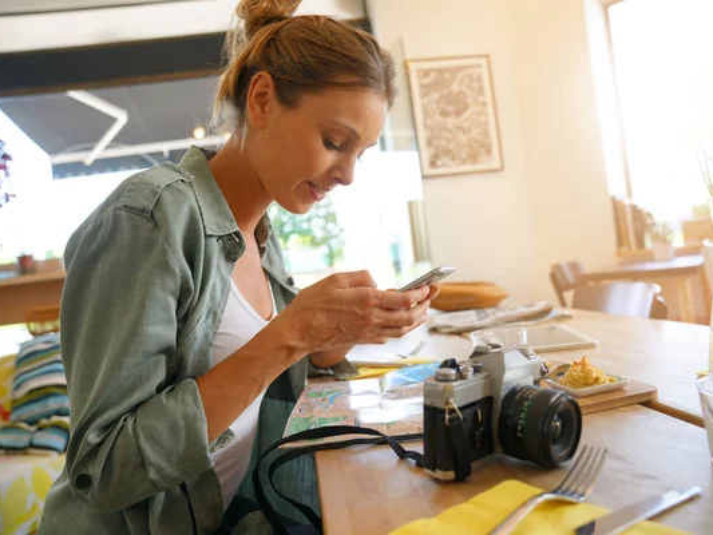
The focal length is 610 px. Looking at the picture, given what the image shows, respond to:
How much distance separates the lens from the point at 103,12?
412 cm

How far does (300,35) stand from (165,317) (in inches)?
22.3

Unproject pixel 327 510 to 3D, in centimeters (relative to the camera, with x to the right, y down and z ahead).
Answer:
(-3, 24, 60)

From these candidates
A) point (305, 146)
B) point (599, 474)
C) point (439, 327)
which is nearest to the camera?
point (599, 474)

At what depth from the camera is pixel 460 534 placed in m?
0.52

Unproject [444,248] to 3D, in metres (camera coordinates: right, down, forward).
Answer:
(0.58, -0.13, 4.02)

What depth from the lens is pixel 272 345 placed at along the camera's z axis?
32.3 inches

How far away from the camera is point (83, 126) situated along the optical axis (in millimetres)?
5005

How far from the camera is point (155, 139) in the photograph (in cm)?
520

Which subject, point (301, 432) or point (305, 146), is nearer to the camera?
point (301, 432)

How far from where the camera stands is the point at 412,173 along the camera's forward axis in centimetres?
381

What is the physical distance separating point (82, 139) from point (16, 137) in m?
0.51

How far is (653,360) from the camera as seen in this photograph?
107cm

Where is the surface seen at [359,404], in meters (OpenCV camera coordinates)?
(0.00, 0.22, 0.99)

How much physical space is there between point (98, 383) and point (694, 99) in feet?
2.39

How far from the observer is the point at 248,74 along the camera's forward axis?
114 cm

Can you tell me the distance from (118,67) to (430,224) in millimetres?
2362

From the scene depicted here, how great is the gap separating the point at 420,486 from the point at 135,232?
486mm

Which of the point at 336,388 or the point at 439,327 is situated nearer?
the point at 336,388

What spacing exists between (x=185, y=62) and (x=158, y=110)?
103 centimetres

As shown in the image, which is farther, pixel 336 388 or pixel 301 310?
pixel 336 388

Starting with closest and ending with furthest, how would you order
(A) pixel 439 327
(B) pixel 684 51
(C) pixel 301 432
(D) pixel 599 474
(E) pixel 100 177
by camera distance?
1. (D) pixel 599 474
2. (C) pixel 301 432
3. (A) pixel 439 327
4. (B) pixel 684 51
5. (E) pixel 100 177

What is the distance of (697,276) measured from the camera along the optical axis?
3347 millimetres
